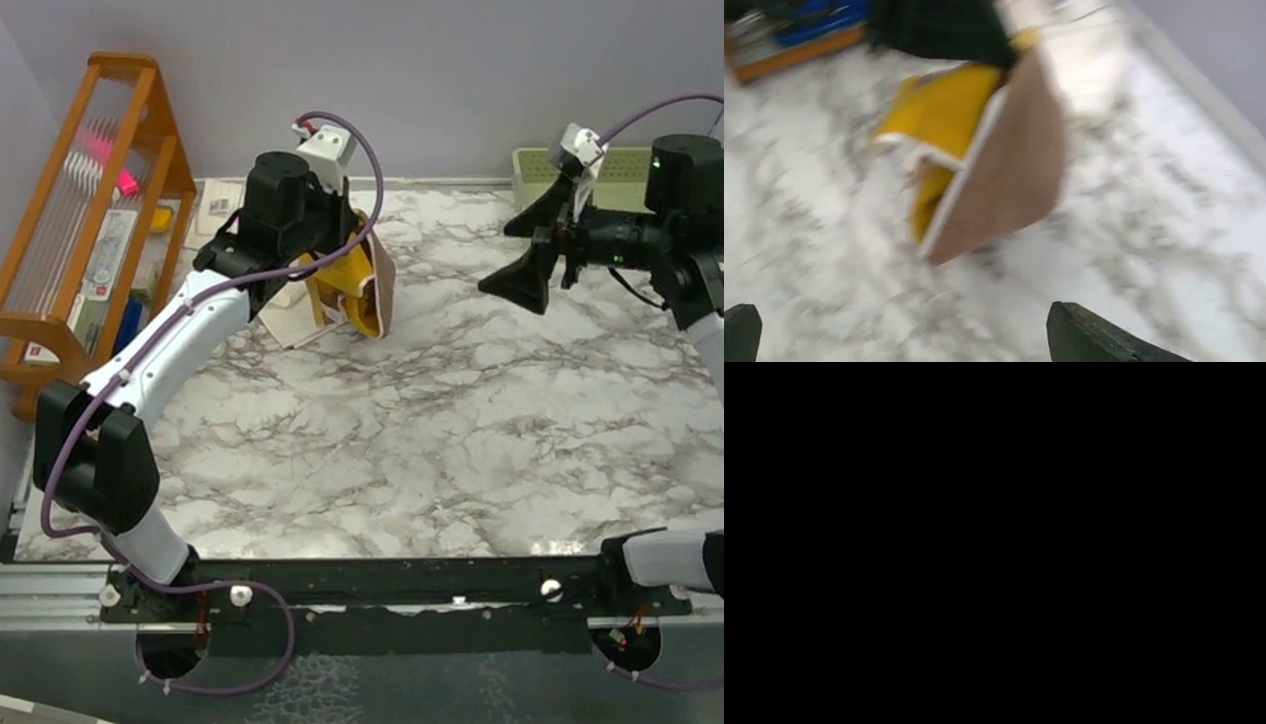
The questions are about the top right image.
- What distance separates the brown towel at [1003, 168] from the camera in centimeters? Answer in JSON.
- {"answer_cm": 36.3}
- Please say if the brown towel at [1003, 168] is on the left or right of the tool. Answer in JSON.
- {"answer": "right"}
